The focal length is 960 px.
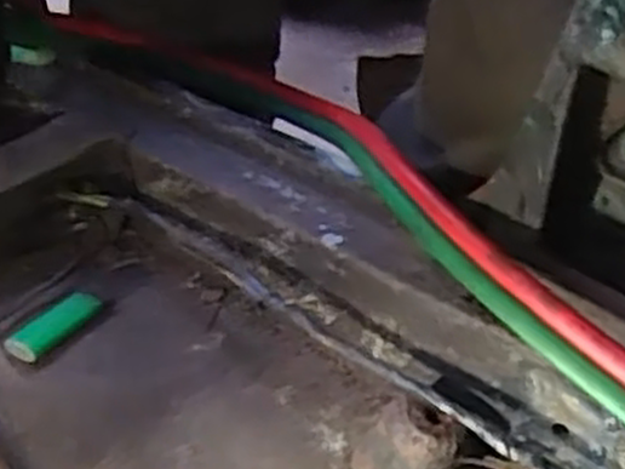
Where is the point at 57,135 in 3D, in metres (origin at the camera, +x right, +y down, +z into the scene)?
(-0.168, -0.065, 0.628)

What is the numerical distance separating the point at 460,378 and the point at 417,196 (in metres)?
0.105

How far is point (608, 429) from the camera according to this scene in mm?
489

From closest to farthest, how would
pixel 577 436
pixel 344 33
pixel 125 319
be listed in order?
pixel 577 436 < pixel 125 319 < pixel 344 33

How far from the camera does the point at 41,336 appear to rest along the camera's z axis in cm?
58.4

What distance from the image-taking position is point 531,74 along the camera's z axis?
1.619 feet

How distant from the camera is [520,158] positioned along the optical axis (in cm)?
49.9

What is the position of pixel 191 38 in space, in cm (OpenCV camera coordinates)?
(-9.0, -14.7, 72.1)

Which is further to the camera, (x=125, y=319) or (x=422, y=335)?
(x=125, y=319)

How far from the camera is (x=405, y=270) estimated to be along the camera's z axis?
55.7 centimetres

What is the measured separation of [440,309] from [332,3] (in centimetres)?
131.1

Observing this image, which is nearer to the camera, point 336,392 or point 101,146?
point 336,392

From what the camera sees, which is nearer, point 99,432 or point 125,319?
point 99,432

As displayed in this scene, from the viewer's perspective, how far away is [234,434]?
21.70 inches

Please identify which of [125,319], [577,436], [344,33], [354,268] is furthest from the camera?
[344,33]

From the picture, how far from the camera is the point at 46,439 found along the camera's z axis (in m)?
0.544

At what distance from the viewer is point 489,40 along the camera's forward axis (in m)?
0.503

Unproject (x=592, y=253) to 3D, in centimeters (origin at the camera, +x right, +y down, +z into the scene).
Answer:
(15.3, 1.1, 53.1)

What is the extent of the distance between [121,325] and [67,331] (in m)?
0.036

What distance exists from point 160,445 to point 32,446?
0.073 metres

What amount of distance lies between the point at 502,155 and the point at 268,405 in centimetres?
19.7

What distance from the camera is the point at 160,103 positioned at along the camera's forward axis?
67.6cm

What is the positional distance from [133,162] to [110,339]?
137 mm
